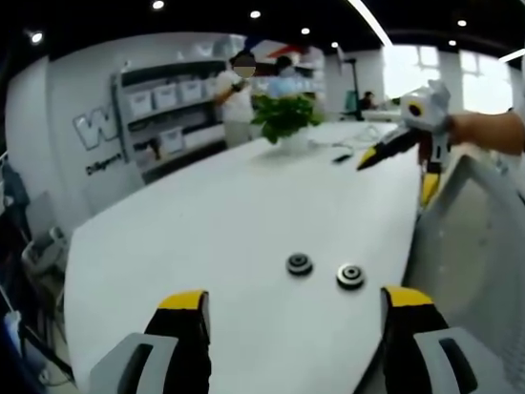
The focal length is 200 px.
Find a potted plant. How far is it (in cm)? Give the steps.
Pixel: (282, 116)
Opposite edges: (252, 122), (320, 123)
Size in pixels = sqrt((320 - 252)**2 + (123 - 122)**2) = 68 px
Real size ~ 32.4 cm
Depth = focal length * real size / size in pixels = 200 * 32.4 / 68 = 95.3 cm
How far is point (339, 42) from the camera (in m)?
4.09
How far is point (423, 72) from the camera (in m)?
3.36
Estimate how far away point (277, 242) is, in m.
0.40
